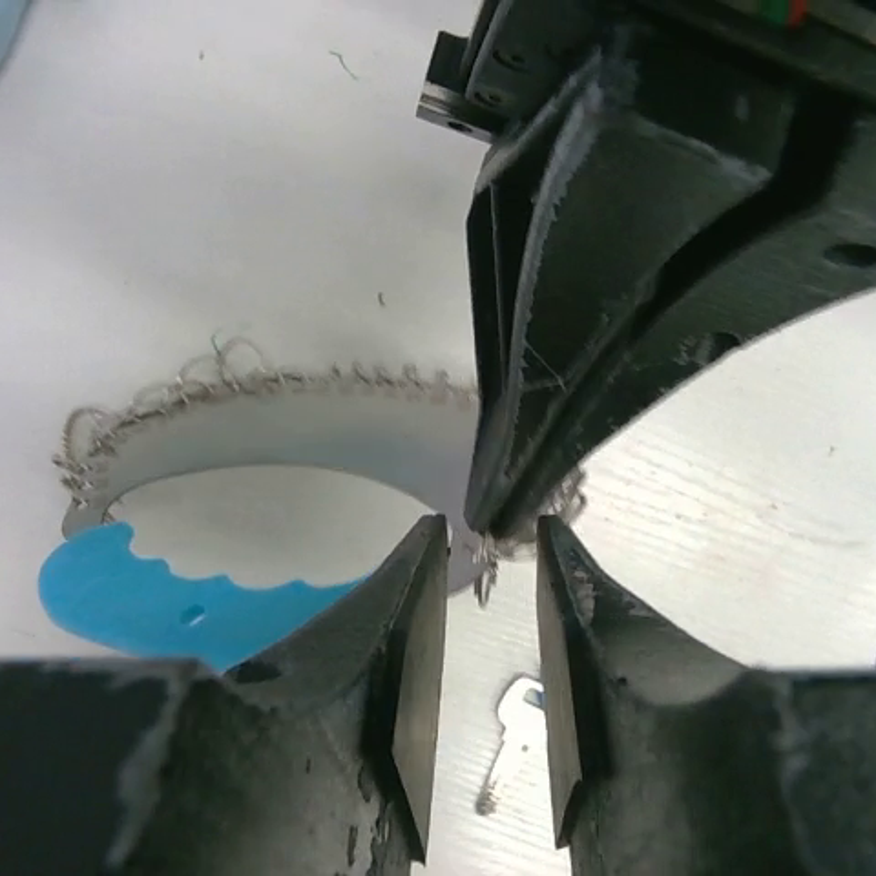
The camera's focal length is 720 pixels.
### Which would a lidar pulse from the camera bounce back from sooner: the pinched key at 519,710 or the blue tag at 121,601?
The blue tag.

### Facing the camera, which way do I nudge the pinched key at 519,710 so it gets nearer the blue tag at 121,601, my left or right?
Right.

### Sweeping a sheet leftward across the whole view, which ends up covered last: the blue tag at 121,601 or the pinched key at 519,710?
The blue tag.

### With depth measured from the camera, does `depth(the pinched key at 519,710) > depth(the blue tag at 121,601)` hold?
Yes.

